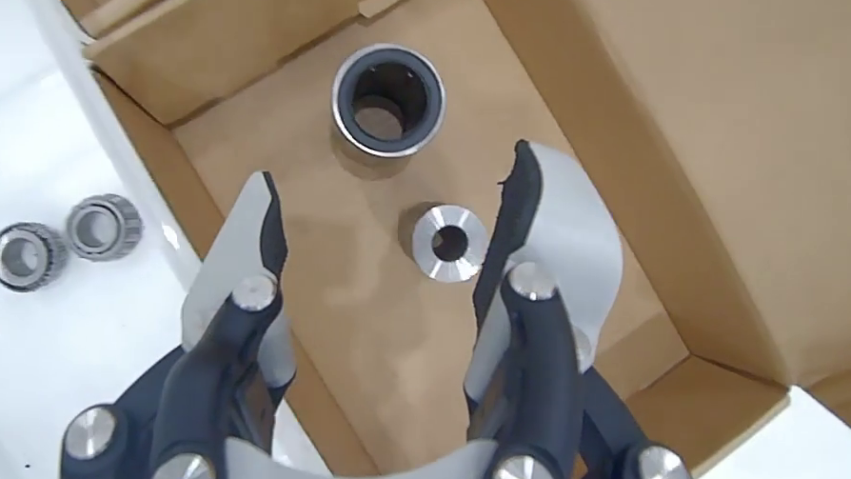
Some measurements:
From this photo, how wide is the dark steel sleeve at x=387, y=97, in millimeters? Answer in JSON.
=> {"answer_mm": 49}
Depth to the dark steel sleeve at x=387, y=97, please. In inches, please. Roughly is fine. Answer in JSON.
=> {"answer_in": 10}
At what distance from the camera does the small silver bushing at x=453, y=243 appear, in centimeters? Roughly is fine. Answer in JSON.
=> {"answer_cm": 22}
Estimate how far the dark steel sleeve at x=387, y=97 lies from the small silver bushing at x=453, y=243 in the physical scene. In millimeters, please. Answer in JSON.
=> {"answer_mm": 84}
